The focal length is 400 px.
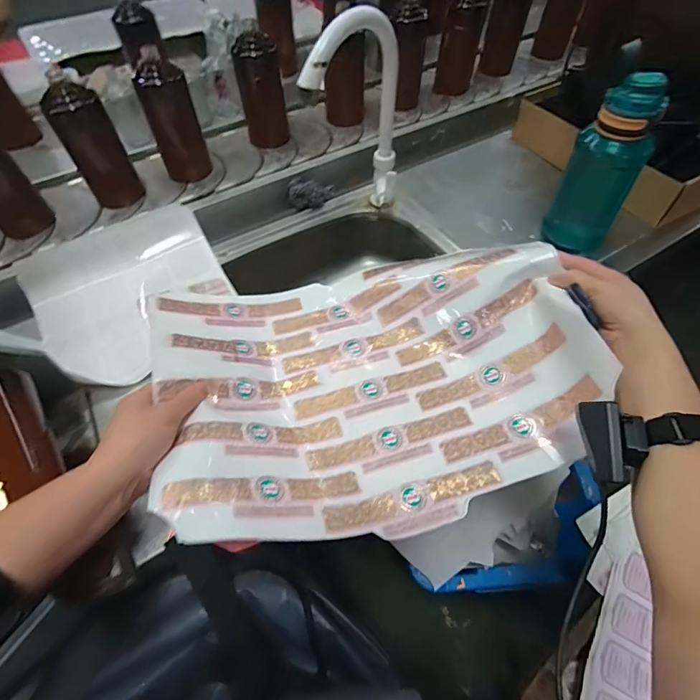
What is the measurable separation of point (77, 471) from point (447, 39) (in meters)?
0.992

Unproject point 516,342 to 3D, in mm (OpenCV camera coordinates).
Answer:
(197, -9, 474)

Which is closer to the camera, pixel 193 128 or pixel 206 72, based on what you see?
pixel 193 128

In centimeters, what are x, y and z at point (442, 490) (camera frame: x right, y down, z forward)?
(9.6, 14.7, 41.9)

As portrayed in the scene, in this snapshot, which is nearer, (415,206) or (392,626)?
(415,206)

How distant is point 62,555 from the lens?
0.305 metres

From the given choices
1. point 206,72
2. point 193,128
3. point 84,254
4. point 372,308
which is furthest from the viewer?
point 206,72

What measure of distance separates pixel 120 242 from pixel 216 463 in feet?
1.464

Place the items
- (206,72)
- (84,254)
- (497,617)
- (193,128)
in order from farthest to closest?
(497,617) > (206,72) > (193,128) > (84,254)

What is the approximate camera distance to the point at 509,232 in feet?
2.230

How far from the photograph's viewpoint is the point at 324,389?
49.9 cm

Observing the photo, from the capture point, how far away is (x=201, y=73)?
77.4 centimetres

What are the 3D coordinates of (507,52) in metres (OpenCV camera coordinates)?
(0.360, -0.680, 0.916)

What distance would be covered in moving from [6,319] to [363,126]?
727 mm

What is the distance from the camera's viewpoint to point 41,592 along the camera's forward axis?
28.6cm

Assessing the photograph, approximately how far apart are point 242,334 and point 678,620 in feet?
1.621

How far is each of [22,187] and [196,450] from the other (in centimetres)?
57.6

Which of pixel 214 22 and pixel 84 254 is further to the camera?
pixel 214 22

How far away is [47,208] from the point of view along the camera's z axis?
2.173ft

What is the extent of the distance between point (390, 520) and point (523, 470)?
0.495 feet

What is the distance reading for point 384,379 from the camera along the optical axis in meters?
0.506

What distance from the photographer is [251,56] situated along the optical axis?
0.682 meters

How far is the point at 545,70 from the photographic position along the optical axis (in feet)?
3.115
